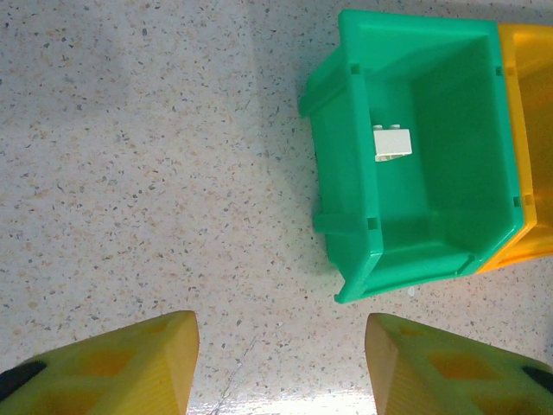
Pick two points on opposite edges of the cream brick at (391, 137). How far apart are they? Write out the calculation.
Physical size ≈ 2.6 cm
Edge pixels: (391, 125), (393, 158)
Apparent size = √((393 - 391)² + (158 - 125)²) = 33 px
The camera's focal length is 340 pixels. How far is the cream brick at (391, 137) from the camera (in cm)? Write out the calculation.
Distance = focal length · physical size / apparent size = 340 · 2.6 / 33 = 26.8 cm
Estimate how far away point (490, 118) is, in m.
0.23
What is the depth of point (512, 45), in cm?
22.9
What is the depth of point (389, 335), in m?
0.07
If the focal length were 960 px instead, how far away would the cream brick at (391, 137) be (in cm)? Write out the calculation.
Distance = focal length · physical size / apparent size = 960 · 2.6 / 33 = 75.6 cm
